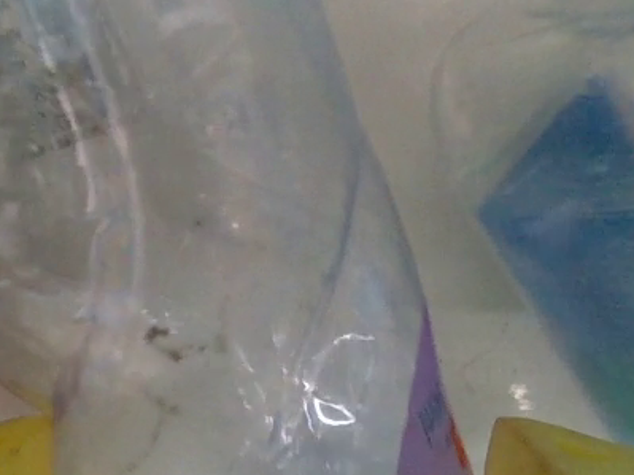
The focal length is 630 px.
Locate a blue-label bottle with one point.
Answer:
(607, 258)

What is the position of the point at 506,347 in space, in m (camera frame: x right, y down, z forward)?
(0.035, 0.020, 0.118)

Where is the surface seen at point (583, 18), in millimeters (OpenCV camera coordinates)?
(42, -35, 101)

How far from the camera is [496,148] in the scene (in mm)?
107

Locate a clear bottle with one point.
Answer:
(194,242)

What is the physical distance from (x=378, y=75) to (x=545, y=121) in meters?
0.03

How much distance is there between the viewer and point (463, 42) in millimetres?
101

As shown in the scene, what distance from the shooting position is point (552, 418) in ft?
0.40

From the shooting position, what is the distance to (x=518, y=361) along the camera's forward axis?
11.9 centimetres

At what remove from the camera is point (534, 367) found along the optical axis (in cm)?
11.9

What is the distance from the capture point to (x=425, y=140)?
106mm

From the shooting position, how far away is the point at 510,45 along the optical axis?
102mm

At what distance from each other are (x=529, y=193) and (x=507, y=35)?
0.086 feet

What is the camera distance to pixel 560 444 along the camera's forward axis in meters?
0.08
